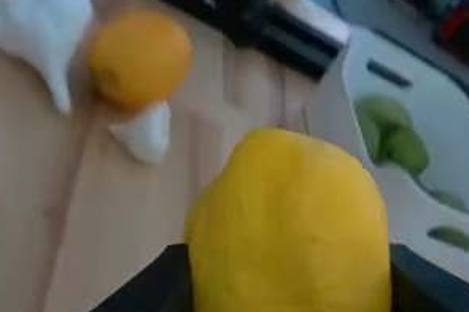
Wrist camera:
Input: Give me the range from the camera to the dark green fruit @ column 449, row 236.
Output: Approximately 35.0 centimeters.
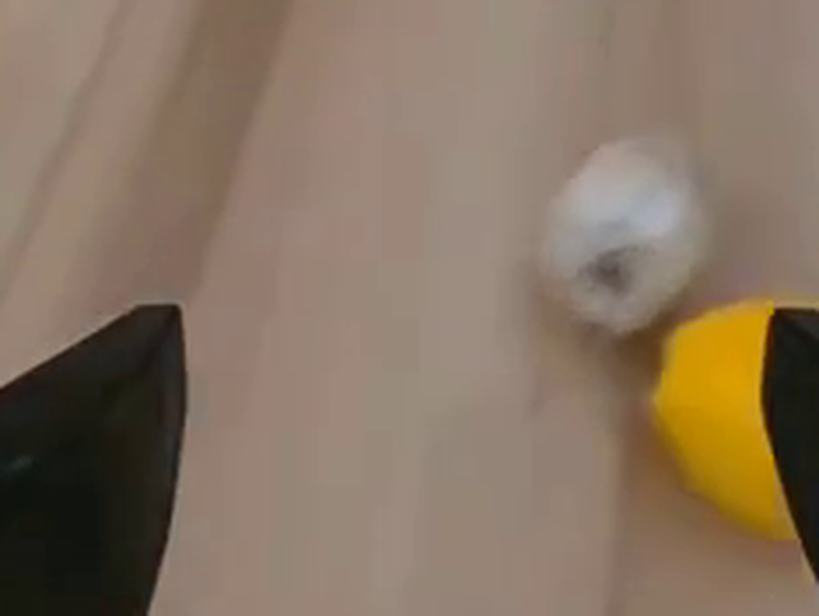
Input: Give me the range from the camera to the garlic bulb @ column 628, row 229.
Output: Approximately 26.4 centimeters.
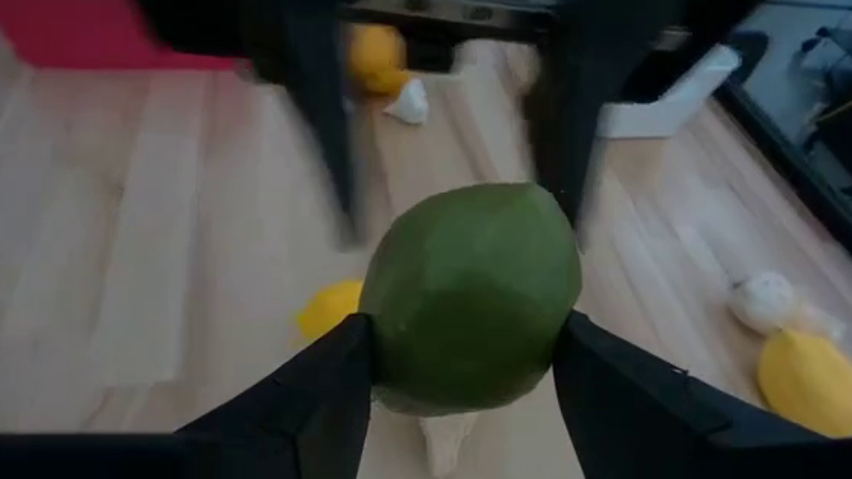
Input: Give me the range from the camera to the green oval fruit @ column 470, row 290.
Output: Approximately 9.0 centimeters.
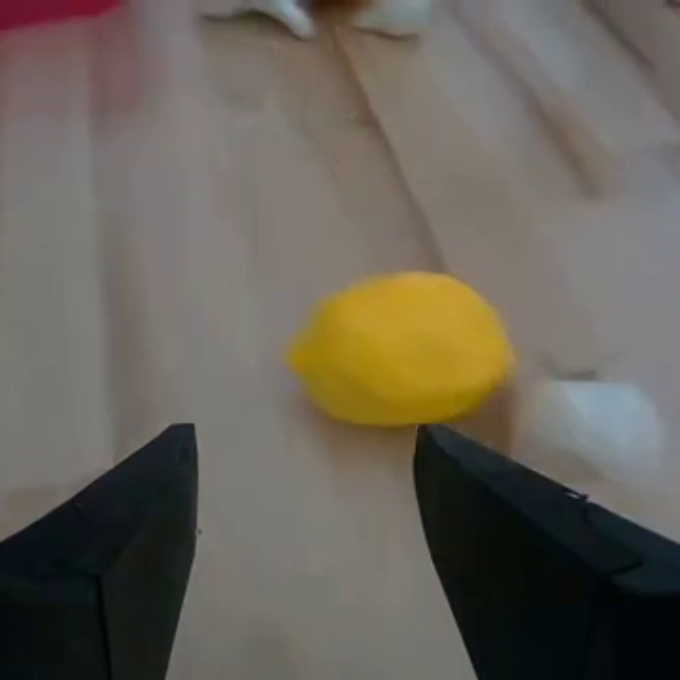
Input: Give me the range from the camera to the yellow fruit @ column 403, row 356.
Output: Approximately 18.0 centimeters.
